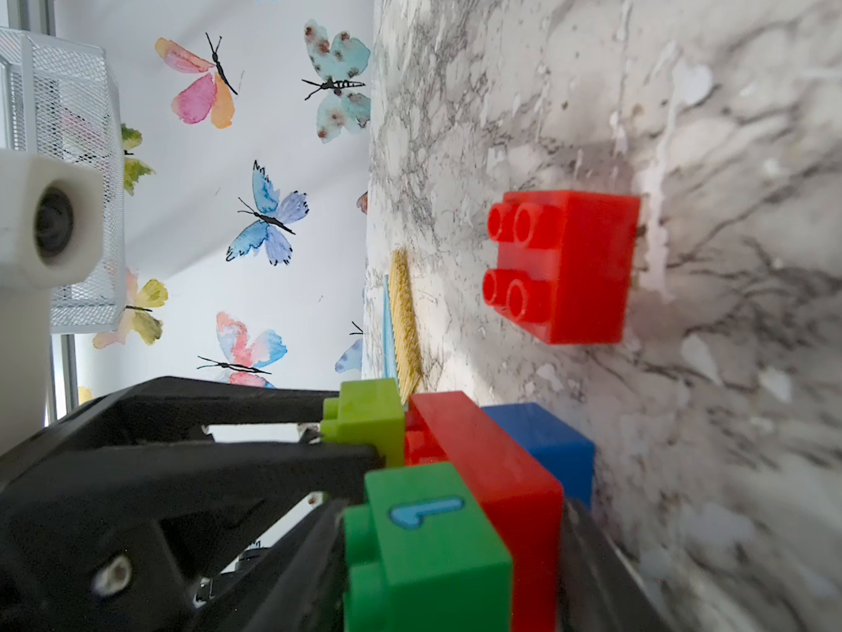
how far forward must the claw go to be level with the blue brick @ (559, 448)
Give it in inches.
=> 0.6 inches
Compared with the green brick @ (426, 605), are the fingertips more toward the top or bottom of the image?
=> top
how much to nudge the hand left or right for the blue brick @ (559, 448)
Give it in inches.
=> right by 1.1 inches
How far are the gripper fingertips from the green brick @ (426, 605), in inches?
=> 1.4 inches
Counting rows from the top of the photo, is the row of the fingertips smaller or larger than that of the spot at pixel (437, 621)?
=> smaller
